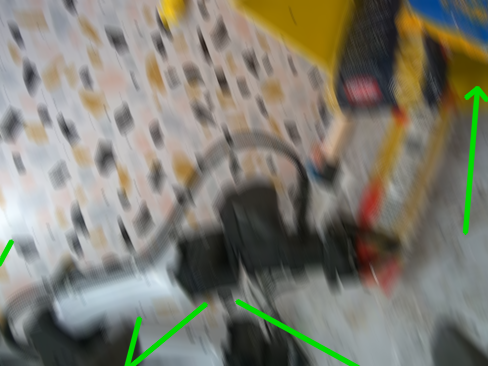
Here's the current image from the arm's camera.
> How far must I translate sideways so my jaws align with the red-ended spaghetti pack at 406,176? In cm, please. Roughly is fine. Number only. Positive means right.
+16
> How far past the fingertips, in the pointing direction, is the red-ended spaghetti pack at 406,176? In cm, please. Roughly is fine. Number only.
27
